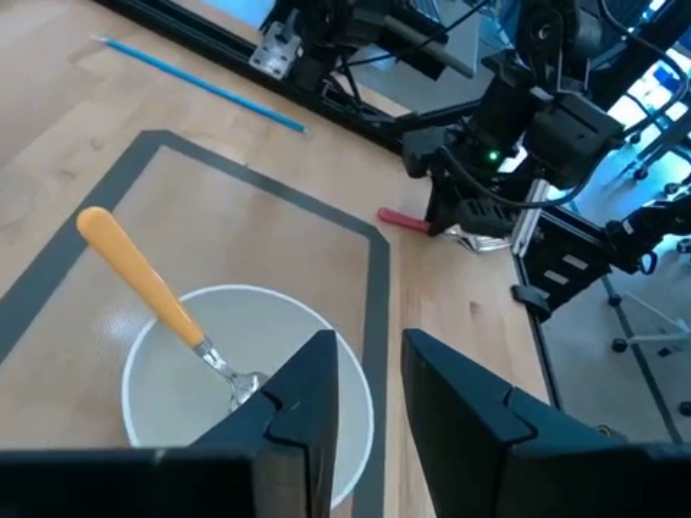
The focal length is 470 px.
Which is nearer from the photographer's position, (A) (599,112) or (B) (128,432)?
(B) (128,432)

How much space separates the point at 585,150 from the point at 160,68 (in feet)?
1.587

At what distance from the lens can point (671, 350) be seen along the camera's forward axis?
7.987ft

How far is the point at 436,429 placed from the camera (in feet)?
0.271

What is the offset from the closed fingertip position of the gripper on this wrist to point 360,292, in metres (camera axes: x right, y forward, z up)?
(0.009, 0.360, -0.014)

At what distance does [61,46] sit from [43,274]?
32.1cm

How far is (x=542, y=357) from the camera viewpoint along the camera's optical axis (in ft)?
1.781

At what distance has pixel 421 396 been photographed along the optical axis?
9.1 centimetres

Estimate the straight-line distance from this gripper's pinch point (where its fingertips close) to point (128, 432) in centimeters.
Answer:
16.4

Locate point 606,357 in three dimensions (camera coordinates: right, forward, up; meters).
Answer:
(1.251, 2.282, -0.475)

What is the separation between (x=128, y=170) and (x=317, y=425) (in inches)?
16.85

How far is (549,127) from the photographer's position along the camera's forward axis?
0.435 meters

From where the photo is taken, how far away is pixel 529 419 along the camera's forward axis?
0.214 ft

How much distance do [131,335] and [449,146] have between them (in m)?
0.359

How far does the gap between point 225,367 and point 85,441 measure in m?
0.092

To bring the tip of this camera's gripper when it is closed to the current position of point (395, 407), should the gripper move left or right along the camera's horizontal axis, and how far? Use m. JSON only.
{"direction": "right", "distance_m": 0.036}

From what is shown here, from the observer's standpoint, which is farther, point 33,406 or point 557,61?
point 557,61

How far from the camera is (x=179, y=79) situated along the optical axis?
56.8cm

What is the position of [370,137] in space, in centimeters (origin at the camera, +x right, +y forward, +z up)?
(3.6, 69.4, 18.0)

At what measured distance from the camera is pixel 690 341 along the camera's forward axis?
93.13 inches

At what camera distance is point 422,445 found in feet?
0.300

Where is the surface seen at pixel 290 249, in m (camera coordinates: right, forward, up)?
(-0.056, 0.463, 0.009)

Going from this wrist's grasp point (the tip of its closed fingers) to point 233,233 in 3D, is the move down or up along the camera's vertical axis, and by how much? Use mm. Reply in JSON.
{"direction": "up", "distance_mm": 44}

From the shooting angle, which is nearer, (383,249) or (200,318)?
(200,318)

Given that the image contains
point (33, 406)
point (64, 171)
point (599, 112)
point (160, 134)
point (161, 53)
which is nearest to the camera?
point (33, 406)

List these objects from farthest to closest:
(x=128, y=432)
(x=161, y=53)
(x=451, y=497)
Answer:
(x=161, y=53) > (x=128, y=432) > (x=451, y=497)

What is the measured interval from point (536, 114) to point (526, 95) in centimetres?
2.1
